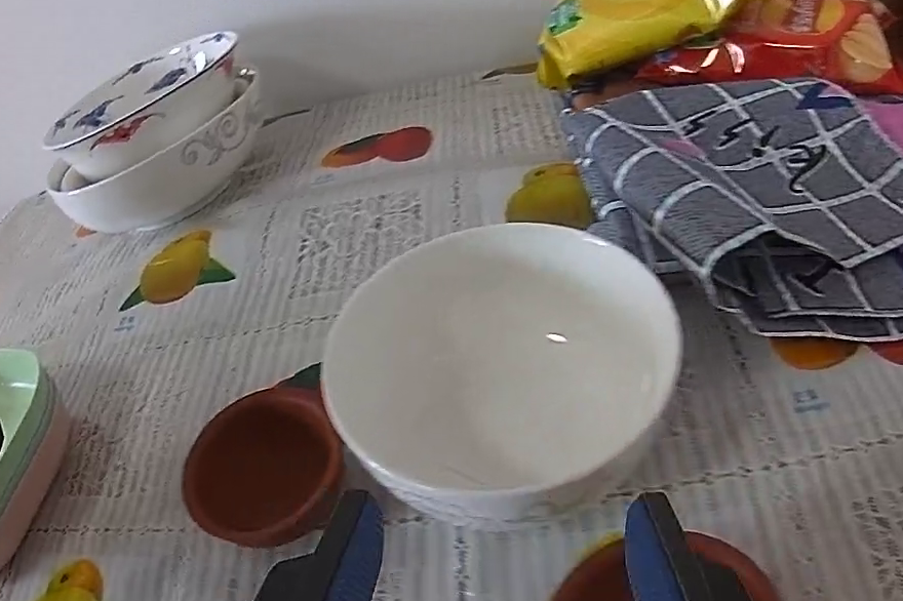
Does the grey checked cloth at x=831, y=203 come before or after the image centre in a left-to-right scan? After
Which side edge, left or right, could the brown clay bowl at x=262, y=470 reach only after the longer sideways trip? Right
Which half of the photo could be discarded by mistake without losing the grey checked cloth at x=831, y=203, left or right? Left
